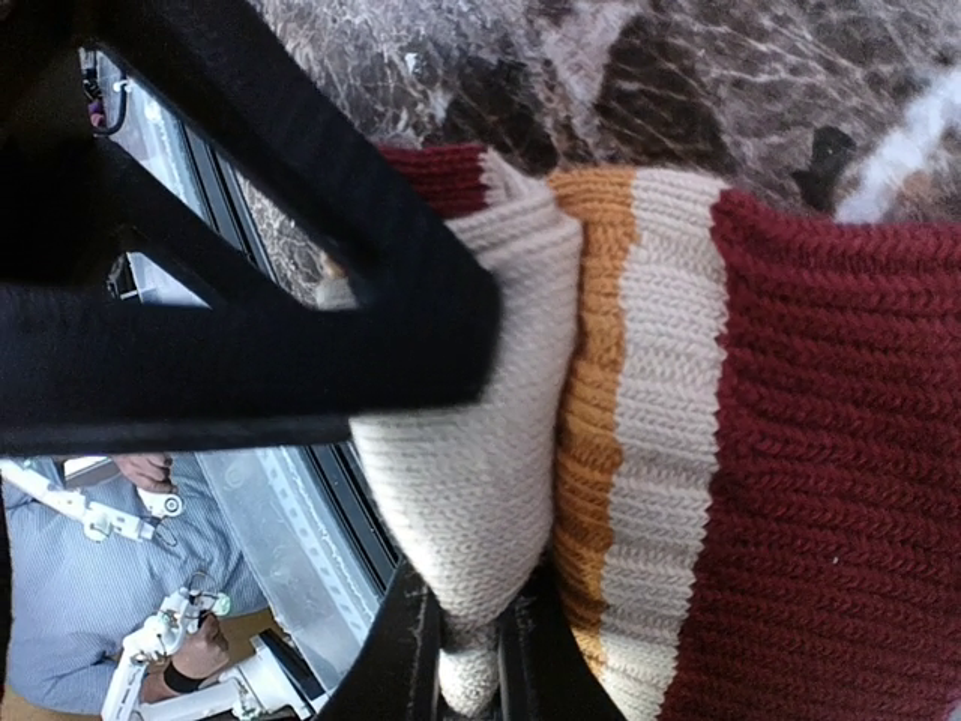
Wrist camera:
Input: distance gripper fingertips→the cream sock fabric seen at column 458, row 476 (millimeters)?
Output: 24 mm
